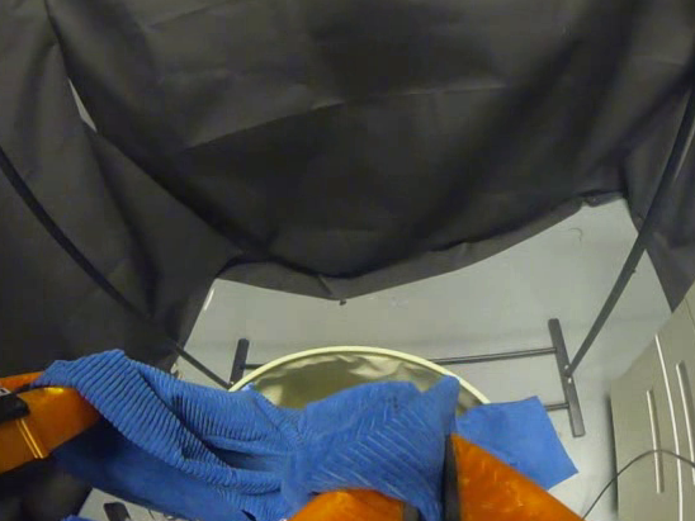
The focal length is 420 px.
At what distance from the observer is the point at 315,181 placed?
113.1 centimetres

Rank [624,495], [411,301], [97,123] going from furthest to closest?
1. [411,301]
2. [97,123]
3. [624,495]

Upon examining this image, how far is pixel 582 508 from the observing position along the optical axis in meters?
0.693

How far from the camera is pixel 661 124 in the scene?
850 mm

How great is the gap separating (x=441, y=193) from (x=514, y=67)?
0.467 m

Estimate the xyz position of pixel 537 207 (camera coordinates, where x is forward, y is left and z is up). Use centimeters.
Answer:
(116.8, -58.9, 19.3)

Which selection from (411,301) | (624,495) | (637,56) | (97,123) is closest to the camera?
(624,495)

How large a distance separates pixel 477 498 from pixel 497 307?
3.844 ft

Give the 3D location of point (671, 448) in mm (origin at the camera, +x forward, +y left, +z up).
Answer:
(397, -457, -326)

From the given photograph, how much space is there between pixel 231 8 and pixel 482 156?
0.786 metres

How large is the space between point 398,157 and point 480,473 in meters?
1.026

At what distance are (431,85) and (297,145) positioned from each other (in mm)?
387

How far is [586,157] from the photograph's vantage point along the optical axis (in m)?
0.992

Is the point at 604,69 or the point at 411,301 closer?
the point at 604,69

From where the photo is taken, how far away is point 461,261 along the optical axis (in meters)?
1.311

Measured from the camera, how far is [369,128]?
98.4 cm

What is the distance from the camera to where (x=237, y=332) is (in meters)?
1.469

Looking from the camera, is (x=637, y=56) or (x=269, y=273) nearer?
(x=637, y=56)

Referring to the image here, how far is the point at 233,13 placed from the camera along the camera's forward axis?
74.8 cm

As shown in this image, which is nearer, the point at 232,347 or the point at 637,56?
the point at 637,56

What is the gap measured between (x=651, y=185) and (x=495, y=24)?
76.2 centimetres

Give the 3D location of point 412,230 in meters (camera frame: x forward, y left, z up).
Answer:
(1.278, -0.206, 0.110)

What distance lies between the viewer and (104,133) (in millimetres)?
1000
